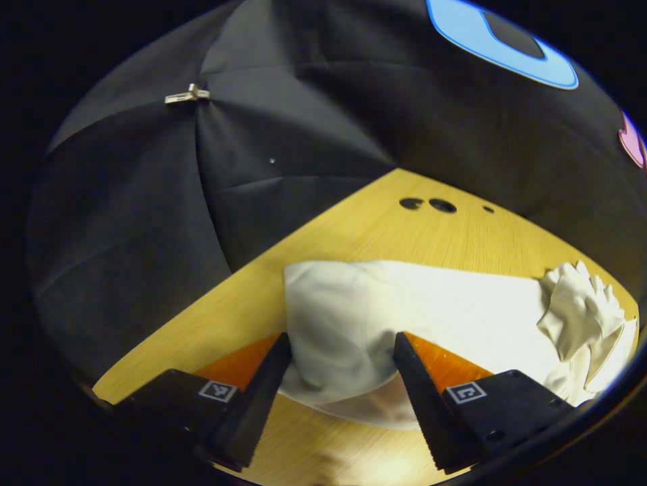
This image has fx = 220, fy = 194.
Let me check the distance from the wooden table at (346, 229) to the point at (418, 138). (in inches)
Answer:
The distance is about 10.9 in.
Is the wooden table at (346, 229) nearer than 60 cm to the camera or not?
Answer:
Yes.
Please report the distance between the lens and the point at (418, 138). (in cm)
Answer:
Roughly 35.4 cm from the viewpoint.
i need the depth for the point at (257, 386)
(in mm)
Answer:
About 79 mm.
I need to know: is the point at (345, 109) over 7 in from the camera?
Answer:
Yes.
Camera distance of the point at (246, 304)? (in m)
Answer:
About 0.188 m.
